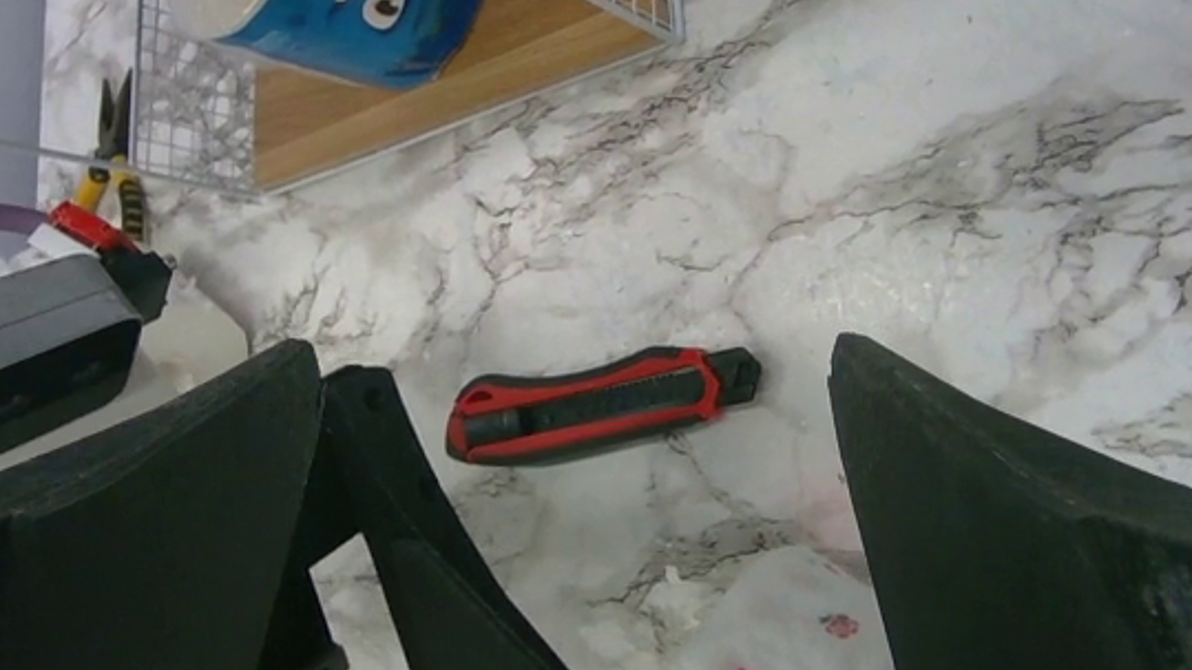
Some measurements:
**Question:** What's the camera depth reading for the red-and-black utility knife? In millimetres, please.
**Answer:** 331 mm

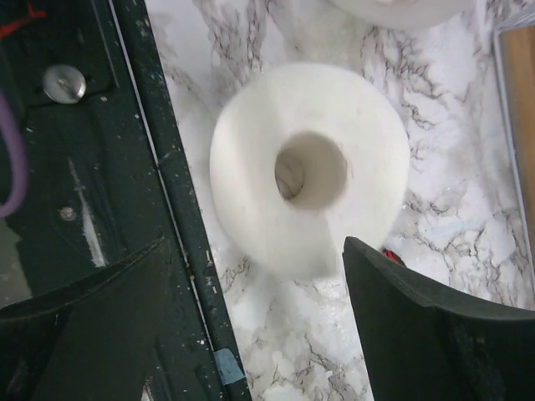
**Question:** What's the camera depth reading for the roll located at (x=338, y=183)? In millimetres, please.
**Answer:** 173 mm

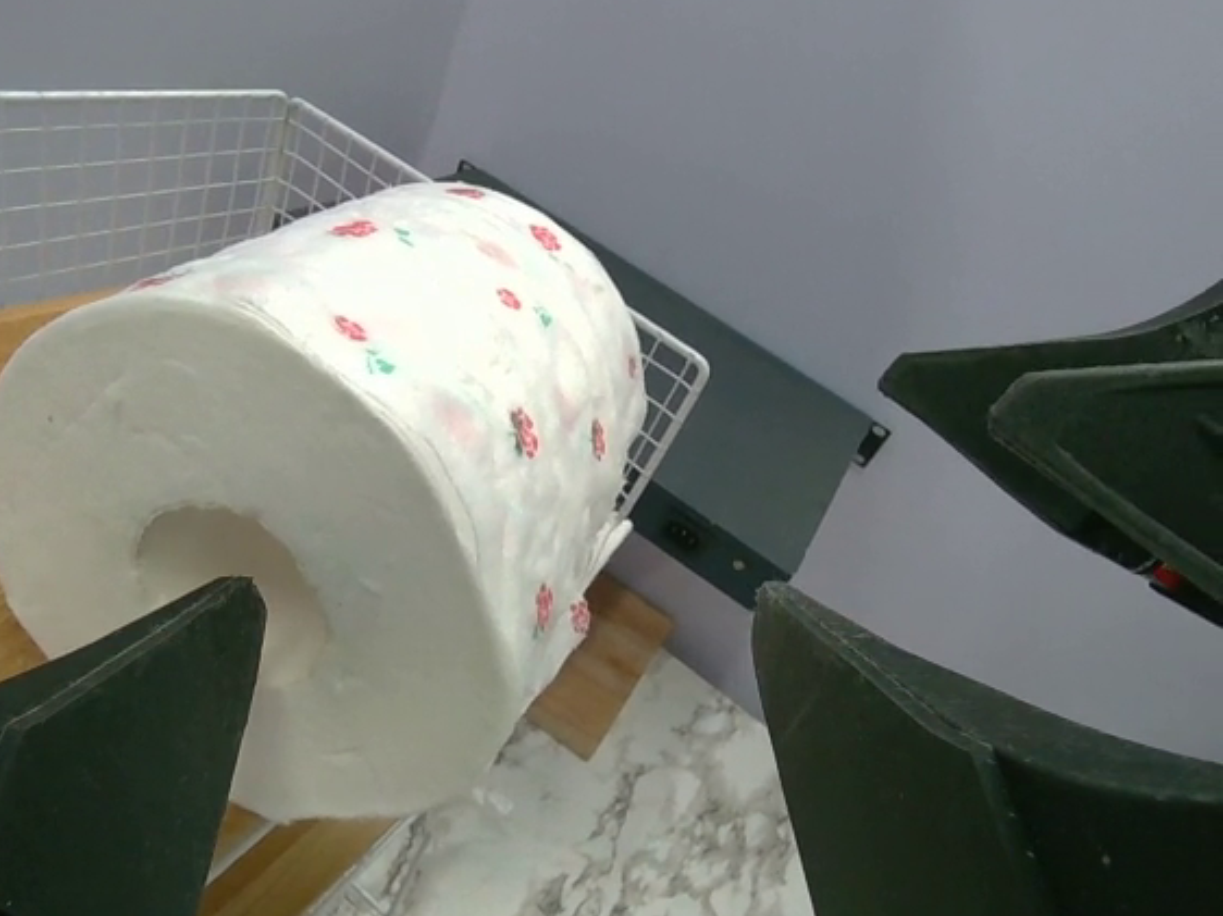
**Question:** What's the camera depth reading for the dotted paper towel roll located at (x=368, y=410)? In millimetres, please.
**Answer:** 125 mm

